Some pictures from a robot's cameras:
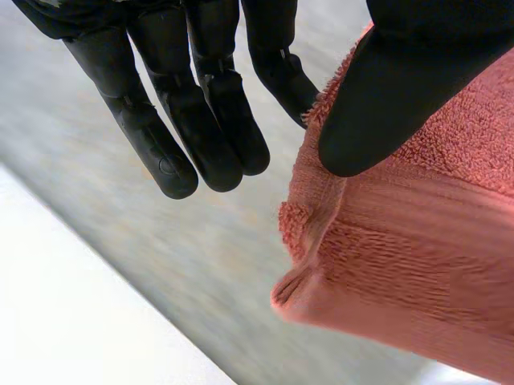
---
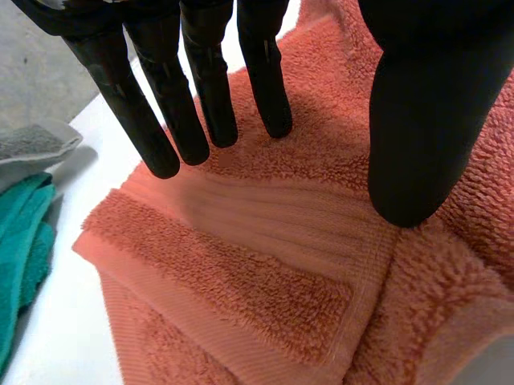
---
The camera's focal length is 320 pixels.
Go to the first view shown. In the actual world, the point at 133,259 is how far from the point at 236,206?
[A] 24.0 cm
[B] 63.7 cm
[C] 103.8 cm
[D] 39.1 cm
[A] 24.0 cm
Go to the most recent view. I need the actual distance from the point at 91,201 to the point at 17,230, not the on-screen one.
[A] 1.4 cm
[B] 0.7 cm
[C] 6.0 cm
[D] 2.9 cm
[C] 6.0 cm
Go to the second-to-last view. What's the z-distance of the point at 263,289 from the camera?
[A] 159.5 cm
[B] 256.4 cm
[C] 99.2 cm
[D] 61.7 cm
[D] 61.7 cm
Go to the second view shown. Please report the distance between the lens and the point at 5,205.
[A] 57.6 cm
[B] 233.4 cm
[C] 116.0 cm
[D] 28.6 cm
[D] 28.6 cm
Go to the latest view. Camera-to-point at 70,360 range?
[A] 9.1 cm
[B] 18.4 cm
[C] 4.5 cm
[B] 18.4 cm
